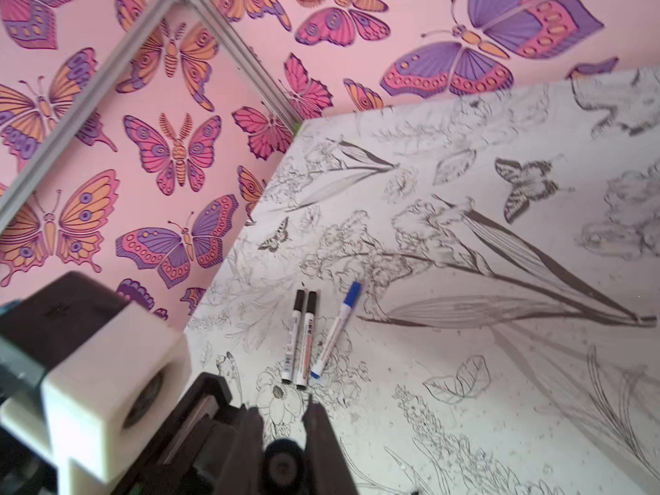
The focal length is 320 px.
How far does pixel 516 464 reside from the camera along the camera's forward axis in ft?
0.99

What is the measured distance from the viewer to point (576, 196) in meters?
0.38

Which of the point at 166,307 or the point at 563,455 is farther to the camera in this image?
the point at 166,307

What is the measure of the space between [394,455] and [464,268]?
21.0cm

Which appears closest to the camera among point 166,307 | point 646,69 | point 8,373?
point 8,373

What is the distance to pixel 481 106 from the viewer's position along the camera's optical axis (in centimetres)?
51.5

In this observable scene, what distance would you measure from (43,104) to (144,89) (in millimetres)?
179

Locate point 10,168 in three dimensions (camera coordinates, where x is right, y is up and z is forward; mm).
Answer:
(-555, 129, 475)

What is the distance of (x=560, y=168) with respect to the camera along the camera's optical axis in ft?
1.33

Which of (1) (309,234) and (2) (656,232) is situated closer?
(2) (656,232)

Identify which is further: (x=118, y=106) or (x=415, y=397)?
(x=118, y=106)

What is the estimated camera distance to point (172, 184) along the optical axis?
0.67 metres

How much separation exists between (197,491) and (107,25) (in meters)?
0.73

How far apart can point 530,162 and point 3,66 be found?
2.628ft

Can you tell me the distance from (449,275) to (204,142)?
1.915ft

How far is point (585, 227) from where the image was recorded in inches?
14.34

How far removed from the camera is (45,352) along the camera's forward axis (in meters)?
0.07

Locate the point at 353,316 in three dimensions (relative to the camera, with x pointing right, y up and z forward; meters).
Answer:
(0.029, -0.090, 0.459)

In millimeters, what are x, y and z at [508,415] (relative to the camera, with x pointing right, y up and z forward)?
(158, -143, 321)

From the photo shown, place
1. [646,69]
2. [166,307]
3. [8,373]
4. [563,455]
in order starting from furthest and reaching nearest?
[166,307] → [646,69] → [563,455] → [8,373]

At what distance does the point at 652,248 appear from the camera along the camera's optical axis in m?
0.33

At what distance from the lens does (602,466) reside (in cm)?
27.9

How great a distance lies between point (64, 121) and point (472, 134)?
2.207 feet
